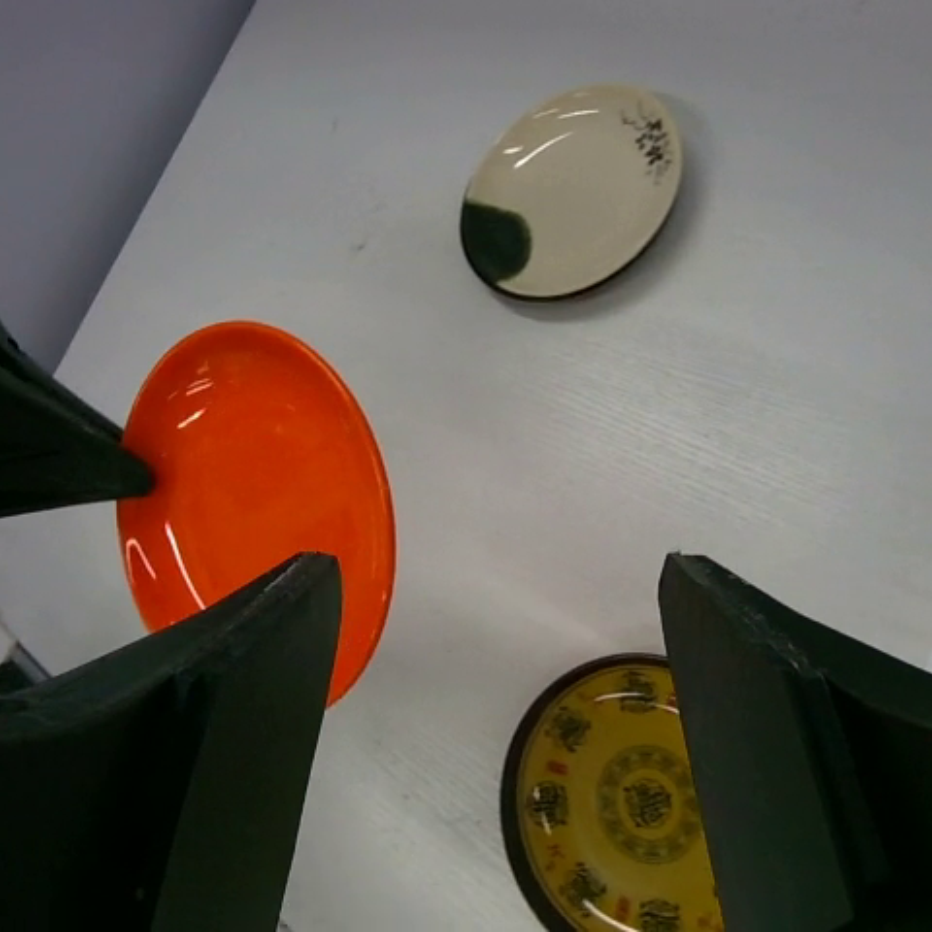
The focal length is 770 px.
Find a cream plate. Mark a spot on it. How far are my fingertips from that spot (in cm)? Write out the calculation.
Where the fingertips would meet: at (498, 570), depth ≈ 14.9 cm
Cream plate: at (571, 195), depth ≈ 50.5 cm
Forward = object depth − fingertip depth = 50.5 − 14.9 = 35.6 cm
Right of the fingertips ≈ 4.9 cm
Down from the fingertips ≈ -19.8 cm
Total distance = √(forward² + right² + down²) = √(35.6² + 4.9² + (-19.8)²) = 41.0 cm
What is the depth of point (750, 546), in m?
0.395
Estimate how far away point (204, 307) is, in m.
0.645
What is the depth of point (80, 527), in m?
0.637
